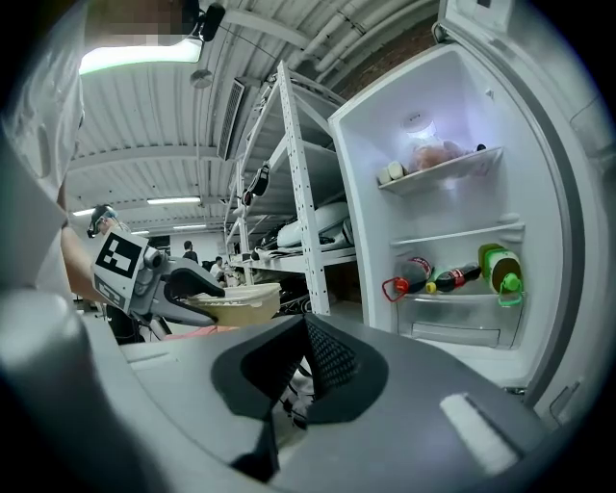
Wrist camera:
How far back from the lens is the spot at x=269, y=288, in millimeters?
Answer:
249
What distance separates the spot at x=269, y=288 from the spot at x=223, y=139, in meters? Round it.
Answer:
2.14
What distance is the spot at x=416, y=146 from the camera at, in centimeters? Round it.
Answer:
39
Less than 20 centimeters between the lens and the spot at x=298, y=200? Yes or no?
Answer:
no
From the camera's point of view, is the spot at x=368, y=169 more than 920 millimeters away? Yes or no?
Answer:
no
